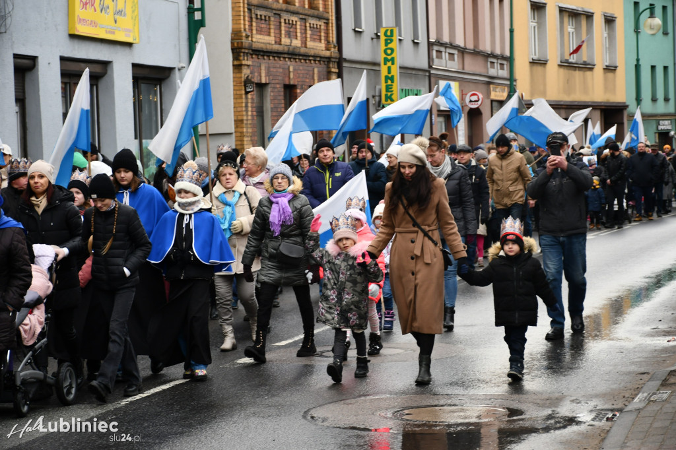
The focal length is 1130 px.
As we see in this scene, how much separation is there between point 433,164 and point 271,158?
3.47m

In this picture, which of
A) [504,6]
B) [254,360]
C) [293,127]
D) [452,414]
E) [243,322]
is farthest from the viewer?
[504,6]

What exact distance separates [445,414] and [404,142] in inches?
1159

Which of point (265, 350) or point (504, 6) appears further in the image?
point (504, 6)

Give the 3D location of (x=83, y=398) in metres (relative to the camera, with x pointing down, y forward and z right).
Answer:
(1.37, 8.87, -2.00)

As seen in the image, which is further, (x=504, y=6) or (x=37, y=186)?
(x=504, y=6)

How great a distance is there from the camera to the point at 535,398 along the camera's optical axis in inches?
328

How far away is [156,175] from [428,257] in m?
6.13

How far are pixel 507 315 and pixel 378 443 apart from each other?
2.54 m

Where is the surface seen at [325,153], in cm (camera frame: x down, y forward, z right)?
(-88, 1377, -16)

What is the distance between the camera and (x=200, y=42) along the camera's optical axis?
12.0m

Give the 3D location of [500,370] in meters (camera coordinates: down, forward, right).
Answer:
(1.23, 9.49, 1.37)

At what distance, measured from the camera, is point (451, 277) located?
39.9 feet

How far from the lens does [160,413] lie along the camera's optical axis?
26.9 ft

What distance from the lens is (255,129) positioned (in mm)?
26766

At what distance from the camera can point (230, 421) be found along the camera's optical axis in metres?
7.86

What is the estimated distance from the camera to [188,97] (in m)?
11.5

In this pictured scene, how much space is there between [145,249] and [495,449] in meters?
3.55

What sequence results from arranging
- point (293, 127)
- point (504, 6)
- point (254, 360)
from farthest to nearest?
point (504, 6)
point (293, 127)
point (254, 360)

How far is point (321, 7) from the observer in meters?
30.3

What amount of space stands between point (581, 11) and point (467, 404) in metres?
46.9

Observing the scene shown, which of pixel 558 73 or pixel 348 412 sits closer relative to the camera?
pixel 348 412

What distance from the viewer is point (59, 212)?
909 cm
